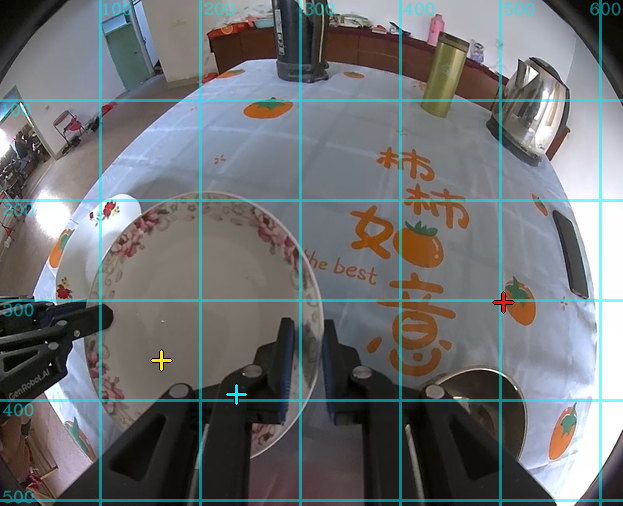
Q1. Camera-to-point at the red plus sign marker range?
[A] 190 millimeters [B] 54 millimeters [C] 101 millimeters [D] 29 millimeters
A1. A

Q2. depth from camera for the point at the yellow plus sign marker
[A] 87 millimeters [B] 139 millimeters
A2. B

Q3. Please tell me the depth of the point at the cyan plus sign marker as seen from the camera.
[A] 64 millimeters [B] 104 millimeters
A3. A

